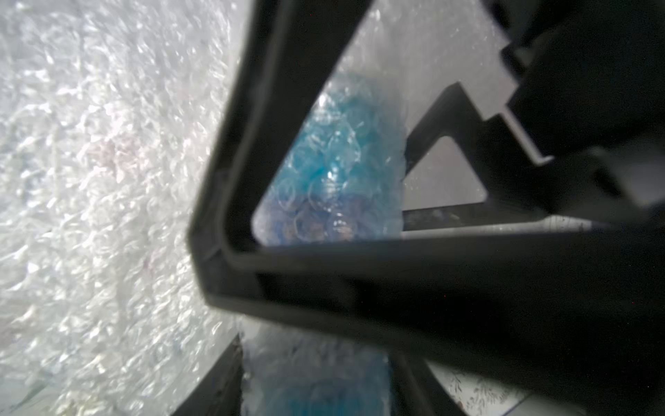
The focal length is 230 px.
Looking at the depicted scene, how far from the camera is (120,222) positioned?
10.0cm

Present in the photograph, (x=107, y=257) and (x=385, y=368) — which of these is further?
(x=107, y=257)

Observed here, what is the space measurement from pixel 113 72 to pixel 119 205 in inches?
2.06

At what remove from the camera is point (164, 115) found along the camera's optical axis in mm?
107

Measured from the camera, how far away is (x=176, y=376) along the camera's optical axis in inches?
4.27

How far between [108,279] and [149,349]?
1.34 inches

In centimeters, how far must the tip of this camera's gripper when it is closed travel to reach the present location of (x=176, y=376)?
7.4

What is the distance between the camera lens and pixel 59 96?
91mm

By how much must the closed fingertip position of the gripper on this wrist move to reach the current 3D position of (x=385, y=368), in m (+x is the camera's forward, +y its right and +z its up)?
(-0.029, 0.017, 0.007)

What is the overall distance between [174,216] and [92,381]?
6.9cm

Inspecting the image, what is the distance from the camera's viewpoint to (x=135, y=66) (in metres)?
0.10

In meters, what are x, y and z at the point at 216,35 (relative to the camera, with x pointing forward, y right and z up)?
(0.117, -0.053, 0.079)

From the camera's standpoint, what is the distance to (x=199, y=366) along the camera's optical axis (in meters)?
0.11

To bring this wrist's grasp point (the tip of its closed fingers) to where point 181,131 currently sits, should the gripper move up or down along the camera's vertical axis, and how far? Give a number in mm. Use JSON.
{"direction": "up", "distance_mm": 83}

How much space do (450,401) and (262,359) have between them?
0.05 meters

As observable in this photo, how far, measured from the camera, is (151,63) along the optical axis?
0.343ft

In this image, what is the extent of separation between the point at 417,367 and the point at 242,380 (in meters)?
0.06

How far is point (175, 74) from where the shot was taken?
10.9 centimetres

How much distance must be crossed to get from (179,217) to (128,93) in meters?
0.05

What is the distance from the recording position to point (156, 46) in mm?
106

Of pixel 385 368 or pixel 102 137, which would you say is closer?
pixel 385 368

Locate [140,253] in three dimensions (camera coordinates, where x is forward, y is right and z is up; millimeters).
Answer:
(103, -80, -20)

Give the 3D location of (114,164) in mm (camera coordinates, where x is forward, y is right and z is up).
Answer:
(99, -88, 16)

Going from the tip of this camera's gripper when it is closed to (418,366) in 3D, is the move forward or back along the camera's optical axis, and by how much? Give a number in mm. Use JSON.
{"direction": "back", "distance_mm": 27}

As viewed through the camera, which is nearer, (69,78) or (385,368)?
(385,368)
